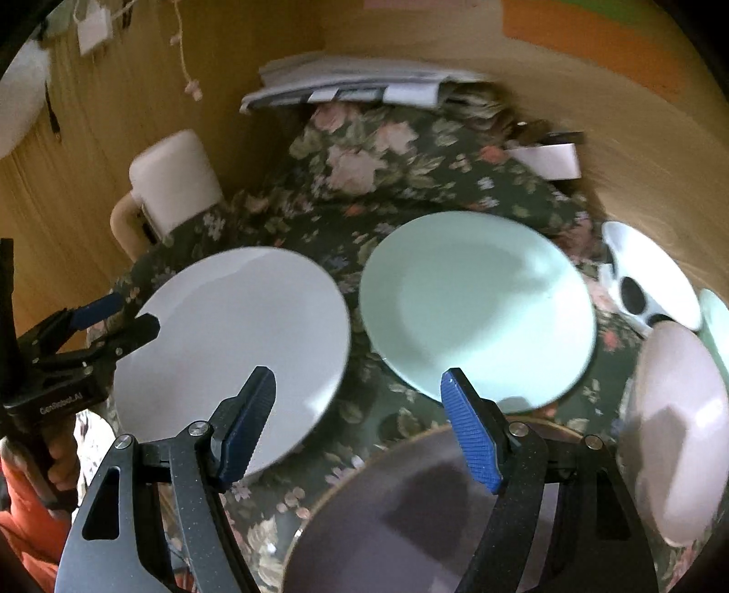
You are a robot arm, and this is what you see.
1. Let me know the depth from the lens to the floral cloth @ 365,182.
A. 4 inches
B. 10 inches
B.
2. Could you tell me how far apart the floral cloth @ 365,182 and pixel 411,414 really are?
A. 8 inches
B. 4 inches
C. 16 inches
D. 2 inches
A.
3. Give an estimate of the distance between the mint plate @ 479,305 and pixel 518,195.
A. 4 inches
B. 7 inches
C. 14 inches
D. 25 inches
A.
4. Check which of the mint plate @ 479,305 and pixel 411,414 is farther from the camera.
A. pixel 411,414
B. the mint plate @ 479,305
B.
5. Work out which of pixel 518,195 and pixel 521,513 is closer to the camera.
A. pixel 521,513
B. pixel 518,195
A.
